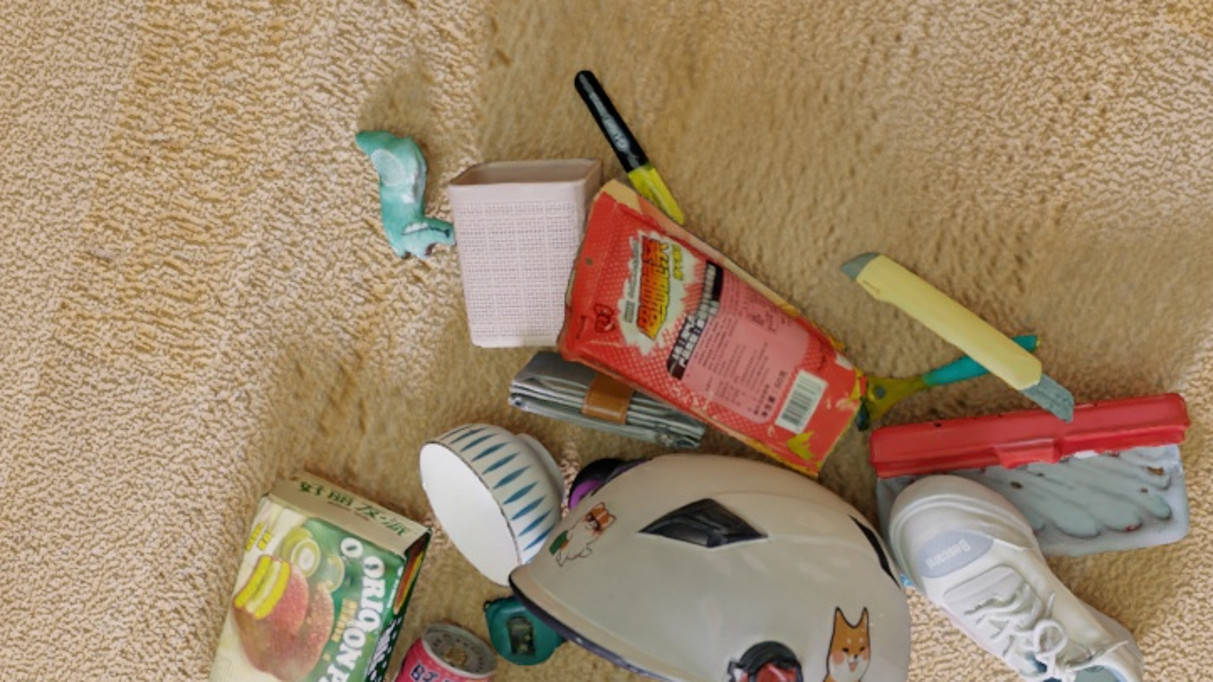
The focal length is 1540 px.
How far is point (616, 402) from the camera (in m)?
1.006
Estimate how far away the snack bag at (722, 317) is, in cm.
98.3
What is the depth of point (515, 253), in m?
0.975
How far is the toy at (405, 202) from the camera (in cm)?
104.4
